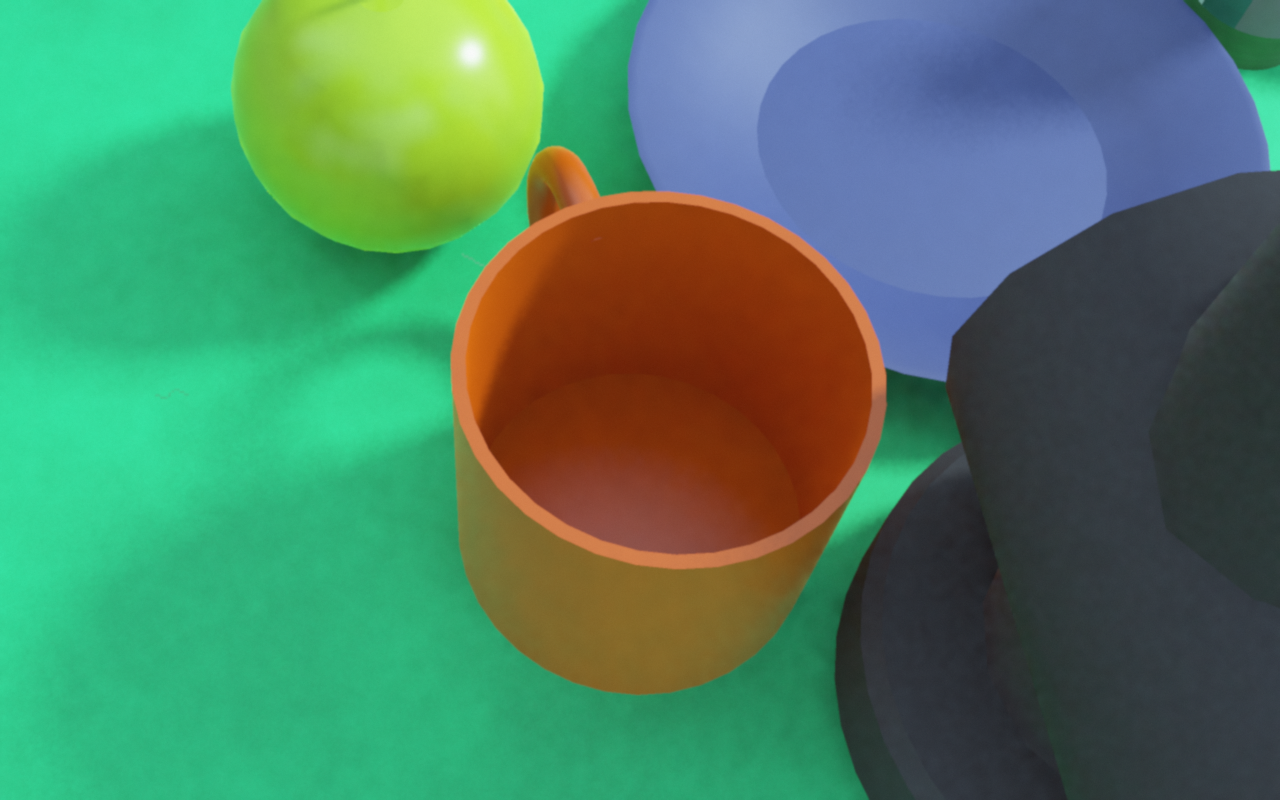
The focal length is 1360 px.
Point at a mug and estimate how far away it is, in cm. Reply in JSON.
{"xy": [654, 429], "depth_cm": 36.3}
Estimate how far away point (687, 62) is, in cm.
41.3
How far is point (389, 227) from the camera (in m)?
0.348
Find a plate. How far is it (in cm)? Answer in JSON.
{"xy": [935, 132], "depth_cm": 42.5}
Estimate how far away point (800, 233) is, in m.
0.399
